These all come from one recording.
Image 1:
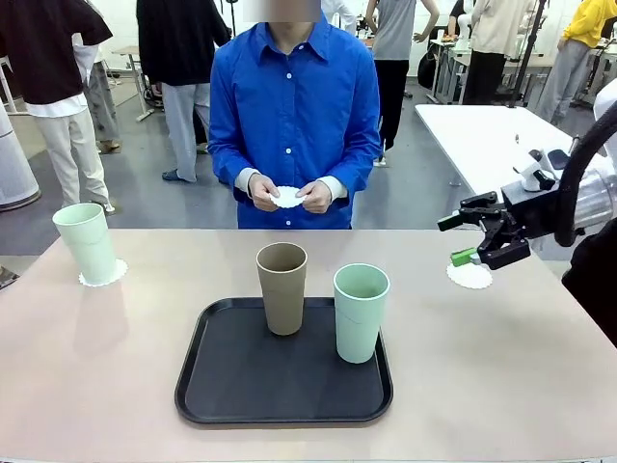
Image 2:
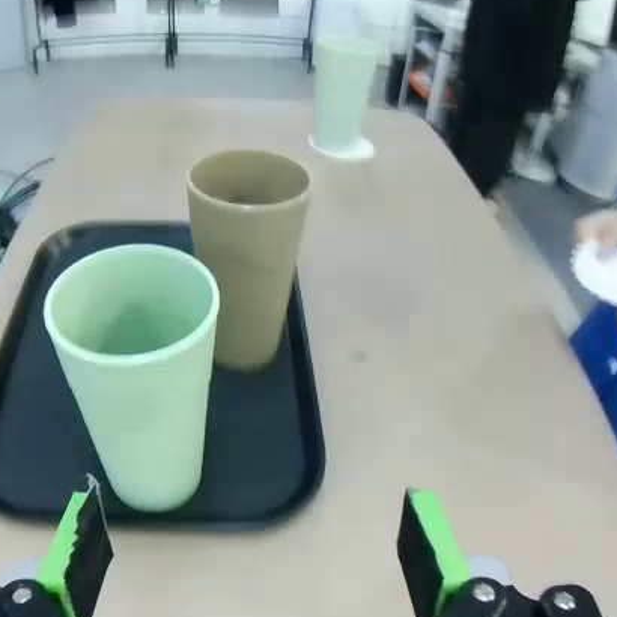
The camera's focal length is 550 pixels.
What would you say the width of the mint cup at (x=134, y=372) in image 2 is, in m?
approx. 0.078 meters
